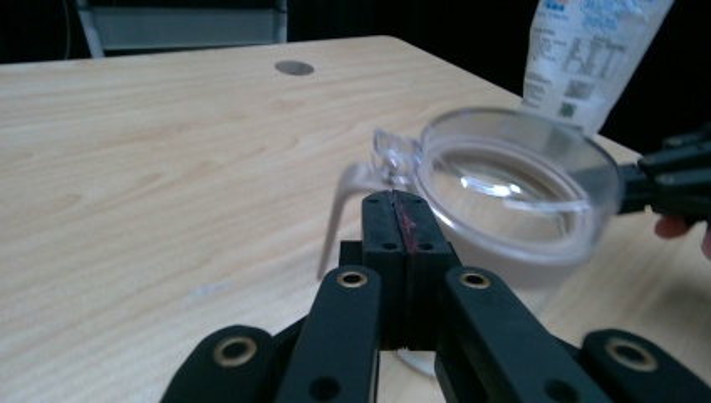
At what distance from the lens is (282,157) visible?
0.305 m

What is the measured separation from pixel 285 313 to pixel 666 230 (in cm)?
22.3

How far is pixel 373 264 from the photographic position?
7.9 centimetres

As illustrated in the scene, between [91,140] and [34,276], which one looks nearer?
[34,276]

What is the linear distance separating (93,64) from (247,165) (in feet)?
0.792

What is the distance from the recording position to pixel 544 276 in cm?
12.6

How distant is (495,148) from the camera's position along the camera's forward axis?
0.166 metres

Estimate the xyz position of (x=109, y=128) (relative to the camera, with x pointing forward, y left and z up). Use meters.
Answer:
(0.299, 0.204, 0.061)

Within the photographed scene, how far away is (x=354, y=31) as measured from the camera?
1811mm

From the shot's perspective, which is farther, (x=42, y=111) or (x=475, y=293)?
(x=42, y=111)

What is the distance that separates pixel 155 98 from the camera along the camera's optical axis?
346mm

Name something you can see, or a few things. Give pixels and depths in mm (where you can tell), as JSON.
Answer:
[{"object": "carton", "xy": [587, 51], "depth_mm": 299}, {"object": "jar", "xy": [512, 190]}]

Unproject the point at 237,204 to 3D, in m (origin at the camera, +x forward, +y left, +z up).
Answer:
(0.253, 0.082, -0.001)

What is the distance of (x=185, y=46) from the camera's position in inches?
58.13

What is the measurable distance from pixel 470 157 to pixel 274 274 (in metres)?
0.127

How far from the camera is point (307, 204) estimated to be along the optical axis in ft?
0.866

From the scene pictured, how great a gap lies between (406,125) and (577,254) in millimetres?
278

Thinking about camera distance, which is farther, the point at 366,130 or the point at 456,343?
the point at 366,130
